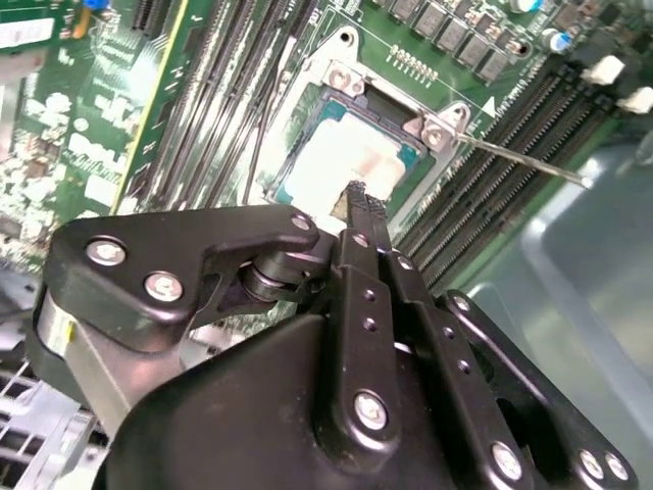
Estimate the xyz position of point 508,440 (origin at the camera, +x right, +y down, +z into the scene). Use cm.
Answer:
(3.2, 3.4, 6.9)

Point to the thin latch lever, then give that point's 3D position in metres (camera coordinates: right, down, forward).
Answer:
(520, 157), at (0.063, -0.027, 0.130)

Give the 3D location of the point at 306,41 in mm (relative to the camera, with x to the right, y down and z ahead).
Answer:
(-7, -78, 156)

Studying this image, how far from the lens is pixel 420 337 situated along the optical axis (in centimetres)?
9.2

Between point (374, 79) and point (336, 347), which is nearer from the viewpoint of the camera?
point (336, 347)

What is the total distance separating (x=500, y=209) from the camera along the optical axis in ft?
0.631

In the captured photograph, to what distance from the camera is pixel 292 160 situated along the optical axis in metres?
0.180

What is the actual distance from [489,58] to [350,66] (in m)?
0.053

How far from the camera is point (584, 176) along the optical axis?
0.595 feet

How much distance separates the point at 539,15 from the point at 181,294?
16.2cm

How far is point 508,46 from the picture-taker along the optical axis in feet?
0.508

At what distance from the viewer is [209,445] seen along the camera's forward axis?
0.053 m

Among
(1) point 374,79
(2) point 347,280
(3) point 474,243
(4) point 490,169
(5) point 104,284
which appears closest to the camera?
(5) point 104,284

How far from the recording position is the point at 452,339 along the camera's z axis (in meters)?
0.091

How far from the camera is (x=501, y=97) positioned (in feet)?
0.545

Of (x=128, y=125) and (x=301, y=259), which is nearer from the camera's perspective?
(x=301, y=259)

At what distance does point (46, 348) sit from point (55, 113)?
140 mm
